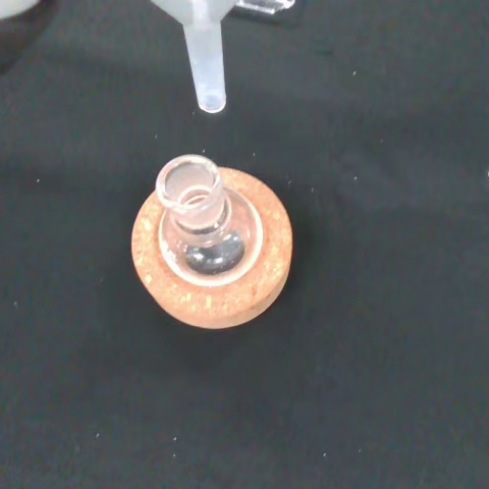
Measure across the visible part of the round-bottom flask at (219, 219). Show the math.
True size ≈ 4.7 cm
Opposite edges: (160, 223), (258, 217)
Size in pixels = √((258 − 160)² + (223 − 217)²) = 98 px
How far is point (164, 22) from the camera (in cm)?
37.6
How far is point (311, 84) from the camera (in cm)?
36.6
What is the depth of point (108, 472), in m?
0.294
